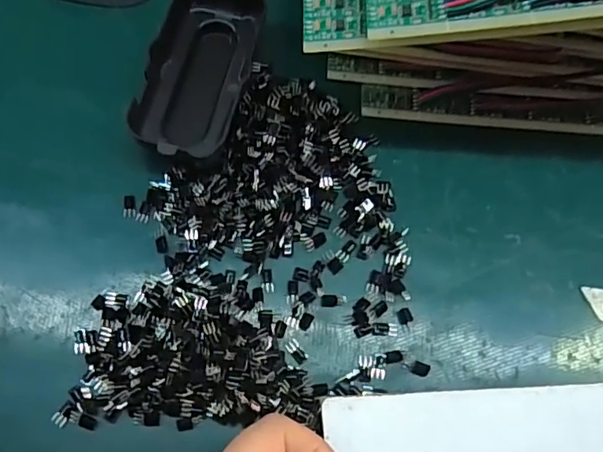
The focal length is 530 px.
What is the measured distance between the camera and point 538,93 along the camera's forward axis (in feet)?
1.07

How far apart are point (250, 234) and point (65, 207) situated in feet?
0.33

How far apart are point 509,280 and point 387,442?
0.385 feet

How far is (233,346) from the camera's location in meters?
0.24

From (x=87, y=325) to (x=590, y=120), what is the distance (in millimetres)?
298

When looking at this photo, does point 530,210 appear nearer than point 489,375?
No

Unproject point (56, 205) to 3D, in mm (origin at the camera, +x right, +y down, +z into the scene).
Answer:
(-130, -11, 267)

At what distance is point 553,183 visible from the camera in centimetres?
31.4

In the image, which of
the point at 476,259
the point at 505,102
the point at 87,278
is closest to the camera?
the point at 87,278

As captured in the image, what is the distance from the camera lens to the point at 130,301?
0.829 feet

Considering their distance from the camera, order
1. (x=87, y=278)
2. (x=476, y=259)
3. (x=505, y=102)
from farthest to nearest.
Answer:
1. (x=505, y=102)
2. (x=476, y=259)
3. (x=87, y=278)

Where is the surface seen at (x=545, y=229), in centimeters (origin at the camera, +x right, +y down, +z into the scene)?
(12.7, 0.3, 30.2)

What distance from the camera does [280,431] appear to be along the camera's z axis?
0.19m

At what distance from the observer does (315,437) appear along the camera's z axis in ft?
0.65

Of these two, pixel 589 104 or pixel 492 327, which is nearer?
pixel 492 327

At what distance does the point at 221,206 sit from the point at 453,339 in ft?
0.44

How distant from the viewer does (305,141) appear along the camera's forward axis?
294 millimetres

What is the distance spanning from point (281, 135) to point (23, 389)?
0.18 meters

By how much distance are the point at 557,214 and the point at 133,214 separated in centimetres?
22.8

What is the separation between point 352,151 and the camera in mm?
298

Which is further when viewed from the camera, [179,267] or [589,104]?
[589,104]

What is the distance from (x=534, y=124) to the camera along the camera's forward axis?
32.5 cm

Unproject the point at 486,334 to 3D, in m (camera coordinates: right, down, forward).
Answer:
(0.090, 0.054, 0.275)
